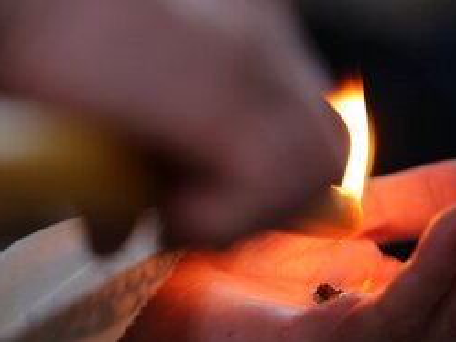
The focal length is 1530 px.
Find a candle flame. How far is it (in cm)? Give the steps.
Pixel: (356, 134)
Edge pixels: (348, 81), (359, 196)
Span in pixels = √((359 − 348)² + (196 − 81)²) = 116 px
Physical span ≈ 3.7 cm
Depth = focal length × physical span / span in pixels = 1530 × 3.7 / 116 = 48.8 cm
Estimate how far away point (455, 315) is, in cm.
48.9
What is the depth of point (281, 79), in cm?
33.5
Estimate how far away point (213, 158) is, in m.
0.327
